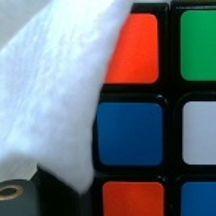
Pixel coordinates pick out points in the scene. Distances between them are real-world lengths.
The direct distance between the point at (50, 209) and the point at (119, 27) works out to 4.8 cm.
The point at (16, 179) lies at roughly 8.1 cm from the camera.
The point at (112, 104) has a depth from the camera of 8.2 cm.
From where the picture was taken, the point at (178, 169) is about 8.3 cm away.
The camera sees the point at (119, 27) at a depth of 7.8 cm.
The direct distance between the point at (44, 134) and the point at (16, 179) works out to 1.3 cm.
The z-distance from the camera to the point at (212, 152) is 8.0 cm.
